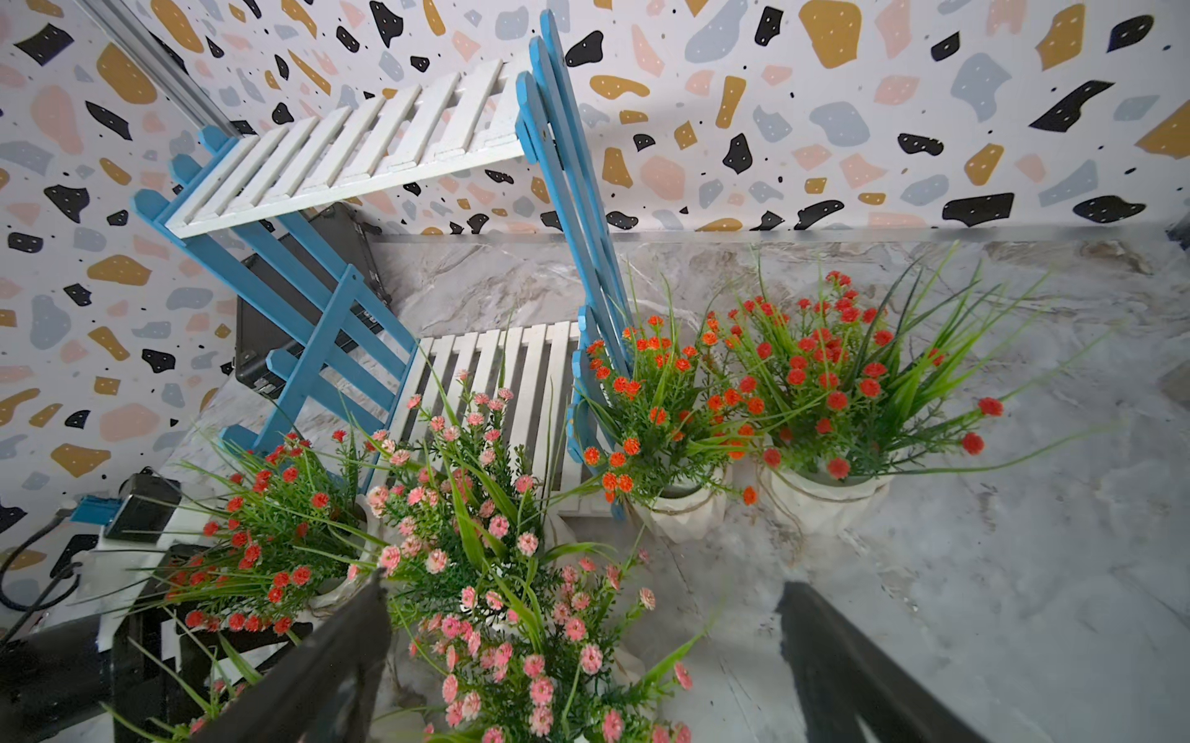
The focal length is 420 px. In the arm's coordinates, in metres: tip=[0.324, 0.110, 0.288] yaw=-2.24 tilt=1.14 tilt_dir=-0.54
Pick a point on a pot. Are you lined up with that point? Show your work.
Pot: at (815, 501)
Going straight down, the gripper lands at: (666, 660)
Gap right in the picture ≈ 0.101 m
Gap up in the picture ≈ 0.087 m
Picture right, in the arm's axes = (cos(yaw), sin(yaw)) = (cos(-2.24), sin(-2.24)) = (-0.620, -0.784)
Picture up, in the arm's axes = (-sin(yaw), cos(yaw)) = (0.784, -0.620)
Move = gap right × picture right + gap up × picture up = 0.101 × (-0.620, -0.784) + 0.087 × (0.784, -0.620) = (0.006, -0.133) m
Target = tip + move = (0.324, 0.110) + (0.006, -0.133) = (0.330, -0.023) m
Distance to move = √(0.006² + (-0.133)²) = 0.133 m
Lined up (within 0.02 m)? 0.133 ≥ 0.02, so no
